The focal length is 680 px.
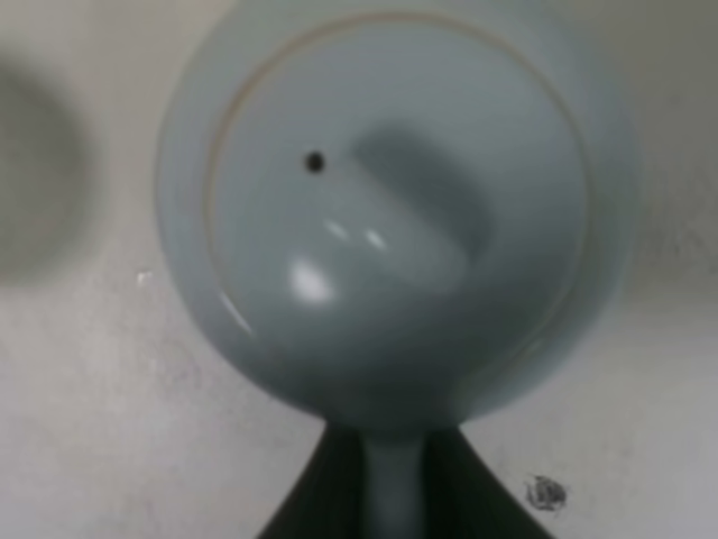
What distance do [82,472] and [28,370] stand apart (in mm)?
31

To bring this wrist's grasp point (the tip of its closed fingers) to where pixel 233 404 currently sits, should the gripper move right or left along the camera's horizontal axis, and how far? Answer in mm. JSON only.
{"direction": "left", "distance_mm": 35}

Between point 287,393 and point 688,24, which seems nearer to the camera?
point 688,24

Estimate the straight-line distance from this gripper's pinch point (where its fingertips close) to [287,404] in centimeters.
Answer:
5.5

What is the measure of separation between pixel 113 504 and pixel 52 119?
0.100 metres

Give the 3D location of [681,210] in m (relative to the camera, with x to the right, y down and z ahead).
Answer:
(0.071, -0.013, 0.154)

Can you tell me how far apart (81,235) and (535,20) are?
0.114m

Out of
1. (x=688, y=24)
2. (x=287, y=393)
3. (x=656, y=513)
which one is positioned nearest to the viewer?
(x=656, y=513)

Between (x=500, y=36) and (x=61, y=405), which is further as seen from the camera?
(x=61, y=405)

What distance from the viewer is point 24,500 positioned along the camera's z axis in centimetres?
18.4

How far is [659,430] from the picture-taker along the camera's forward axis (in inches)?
6.56

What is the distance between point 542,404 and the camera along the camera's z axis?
0.546 ft

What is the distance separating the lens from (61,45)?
0.152 metres

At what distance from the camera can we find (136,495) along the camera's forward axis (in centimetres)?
18.1

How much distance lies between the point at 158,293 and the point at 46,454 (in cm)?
5.5

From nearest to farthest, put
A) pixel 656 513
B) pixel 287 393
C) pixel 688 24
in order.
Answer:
pixel 656 513 → pixel 688 24 → pixel 287 393

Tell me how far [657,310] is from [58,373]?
147 millimetres

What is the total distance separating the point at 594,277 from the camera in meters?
0.158

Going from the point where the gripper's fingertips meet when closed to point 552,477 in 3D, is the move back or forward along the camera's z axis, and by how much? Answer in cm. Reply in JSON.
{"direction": "back", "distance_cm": 2.1}

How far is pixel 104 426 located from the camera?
0.581ft

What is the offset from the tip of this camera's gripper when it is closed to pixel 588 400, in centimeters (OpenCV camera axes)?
(5.2, 0.1, 4.6)

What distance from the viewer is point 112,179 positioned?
0.523 ft

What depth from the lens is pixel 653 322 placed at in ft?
0.526

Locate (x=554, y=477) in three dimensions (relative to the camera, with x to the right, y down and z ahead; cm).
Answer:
(2.7, 2.9, 9.8)

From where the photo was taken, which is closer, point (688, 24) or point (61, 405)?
point (688, 24)

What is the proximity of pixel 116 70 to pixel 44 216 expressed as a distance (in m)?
0.039

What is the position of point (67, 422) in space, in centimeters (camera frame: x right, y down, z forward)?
(-7.6, 3.9, 17.7)
